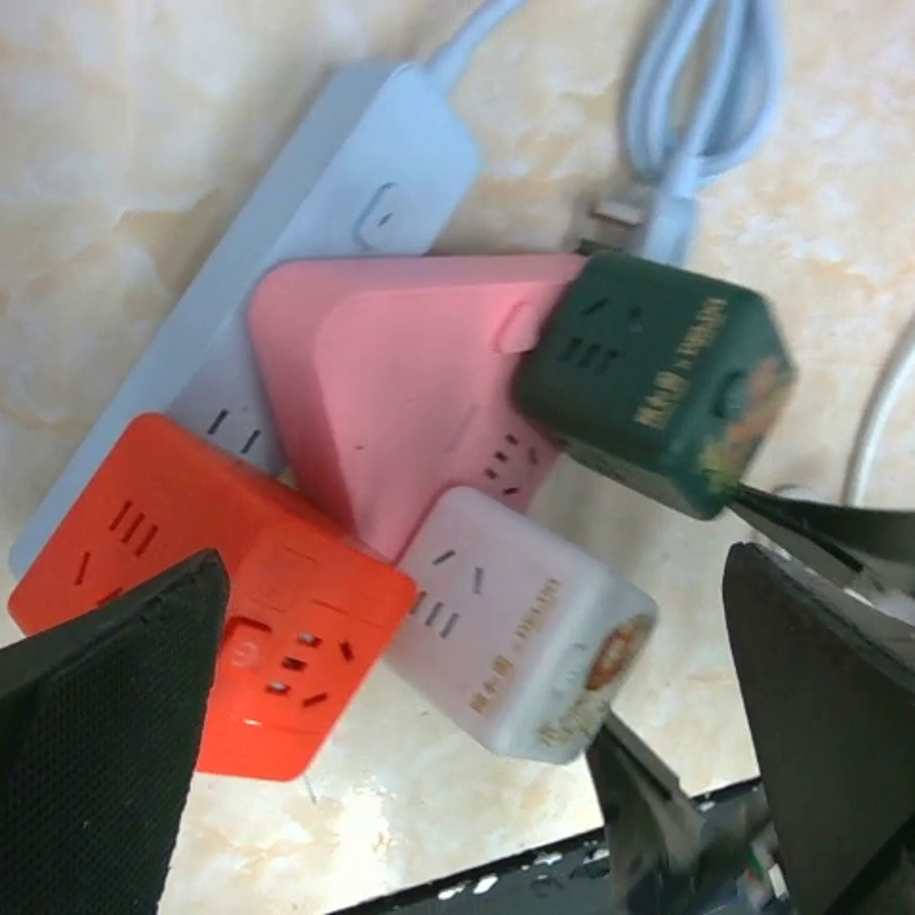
Judging by the camera image, is 'the gripper is not to the left of the dark green cube socket' true or false?
false
Would shoving the dark green cube socket rightward bring it closer to the middle of the picture?
no
If you scatter-plot the objects' pixel coordinates on matplotlib's default y-up axes without inverting them, which of the dark green cube socket or the white plug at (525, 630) is plotted lower?
the dark green cube socket
